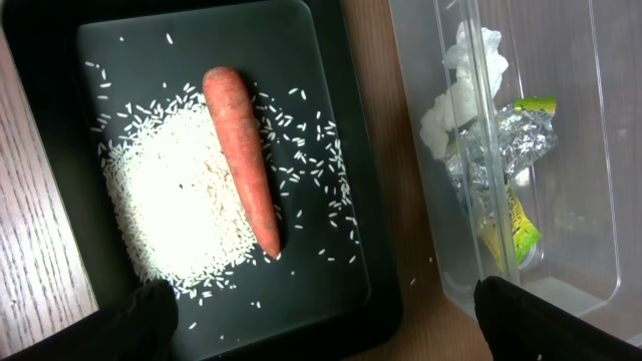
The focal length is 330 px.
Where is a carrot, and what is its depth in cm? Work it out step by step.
Location: (224, 88)
Opposite edges: (216, 67), (278, 253)
Size in pixels = √((278 − 216)² + (253 − 67)²) = 196 px
True size ≈ 13.7 cm
Depth = focal length × true size ÷ size in pixels = 330 × 13.7 ÷ 196 = 23.1 cm
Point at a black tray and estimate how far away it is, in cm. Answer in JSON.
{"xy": [328, 315], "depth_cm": 26.7}
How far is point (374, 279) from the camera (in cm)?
26.8
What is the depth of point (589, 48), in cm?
23.9
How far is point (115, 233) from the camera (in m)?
0.223
